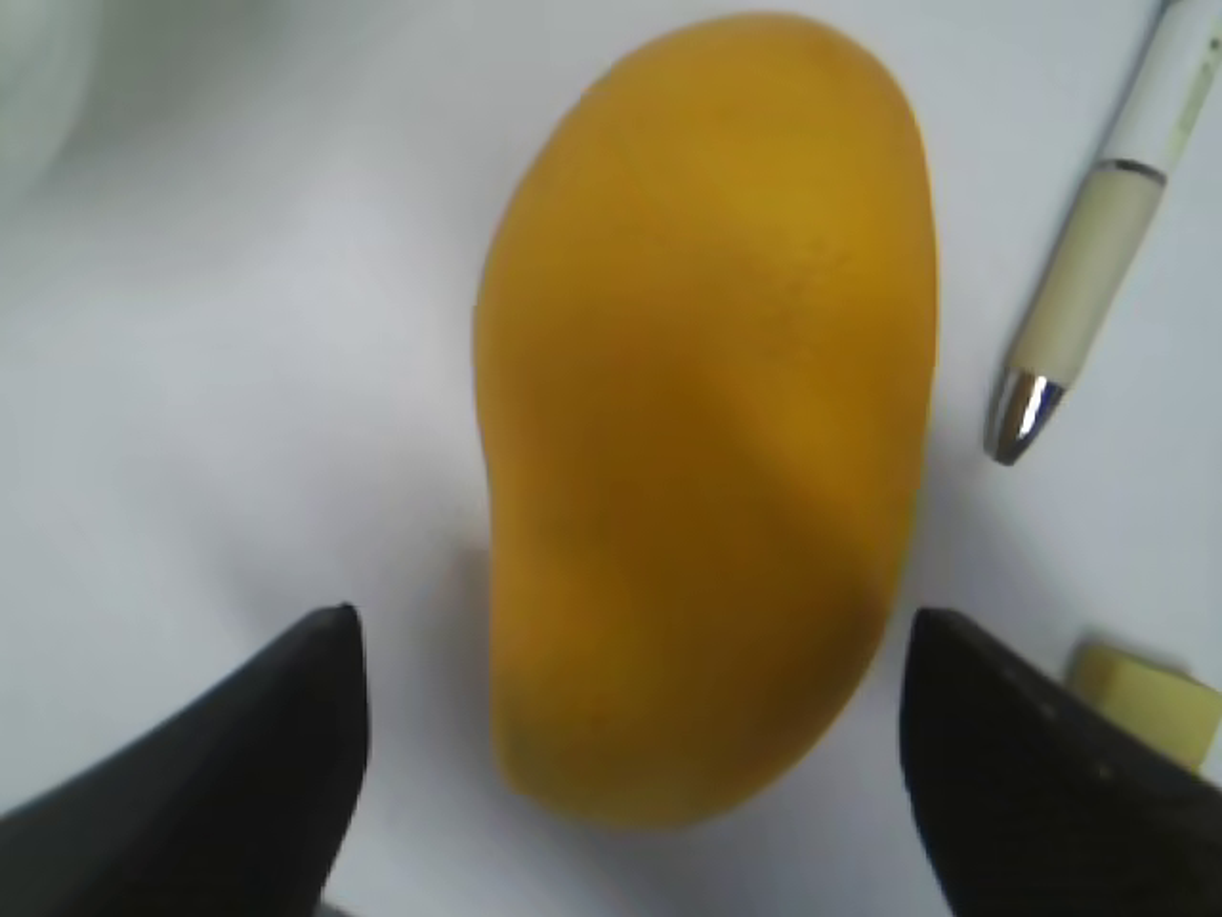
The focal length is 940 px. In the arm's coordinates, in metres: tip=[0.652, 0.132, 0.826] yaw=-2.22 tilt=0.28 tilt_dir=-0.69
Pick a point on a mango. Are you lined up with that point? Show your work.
Mango: at (707, 402)
Going straight down, the gripper lands at: (633, 702)
Gap right in the picture ≈ 0.008 m
Gap up in the picture ≈ 0.039 m
Picture right, in the arm's axes = (cos(yaw), sin(yaw)) = (cos(-2.22), sin(-2.22)) = (-0.605, -0.797)
Picture up, in the arm's axes = (-sin(yaw), cos(yaw)) = (0.797, -0.605)
Move = gap right * picture right + gap up * picture up = 0.008 * (-0.605, -0.797) + 0.039 * (0.797, -0.605) = (0.026, -0.030) m
Target = tip + move = (0.652, 0.132) + (0.026, -0.030) = (0.678, 0.102) m
Length of the move = sqrt(0.026^2 + (-0.030)^2) = 0.040 m
Lined up (within 0.02 m)? 0.040 >= 0.02, so no
